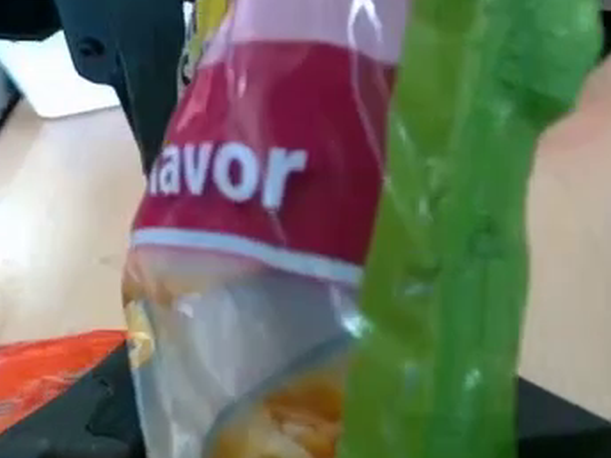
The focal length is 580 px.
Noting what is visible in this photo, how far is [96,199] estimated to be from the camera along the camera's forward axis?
0.349 meters

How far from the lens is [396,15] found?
2.29 inches

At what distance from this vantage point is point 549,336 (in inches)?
9.25

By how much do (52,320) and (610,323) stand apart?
0.246m

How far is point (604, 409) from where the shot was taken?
212 millimetres

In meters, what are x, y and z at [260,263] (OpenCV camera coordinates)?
(-0.005, 0.003, 0.059)

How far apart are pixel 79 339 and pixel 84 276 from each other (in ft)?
0.250

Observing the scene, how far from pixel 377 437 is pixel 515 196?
0.028m

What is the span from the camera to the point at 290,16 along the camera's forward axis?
2.31 inches

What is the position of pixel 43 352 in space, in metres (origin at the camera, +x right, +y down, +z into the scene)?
(-0.109, 0.052, 0.227)

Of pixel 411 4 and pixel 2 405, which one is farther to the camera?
pixel 2 405

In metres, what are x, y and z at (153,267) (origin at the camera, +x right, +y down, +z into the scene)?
(-0.017, 0.004, 0.062)

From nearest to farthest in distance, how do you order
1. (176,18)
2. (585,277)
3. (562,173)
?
(176,18)
(585,277)
(562,173)

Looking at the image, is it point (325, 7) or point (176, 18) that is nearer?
point (325, 7)

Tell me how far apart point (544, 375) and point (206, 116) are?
7.83 inches

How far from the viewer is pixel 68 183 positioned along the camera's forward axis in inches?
14.51

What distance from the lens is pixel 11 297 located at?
11.75 inches

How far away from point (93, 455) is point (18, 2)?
0.449ft

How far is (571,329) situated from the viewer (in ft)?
0.773

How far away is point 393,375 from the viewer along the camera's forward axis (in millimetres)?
57

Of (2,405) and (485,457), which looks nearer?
(485,457)

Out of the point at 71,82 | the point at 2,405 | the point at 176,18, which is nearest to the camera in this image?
the point at 176,18

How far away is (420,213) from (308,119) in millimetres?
14
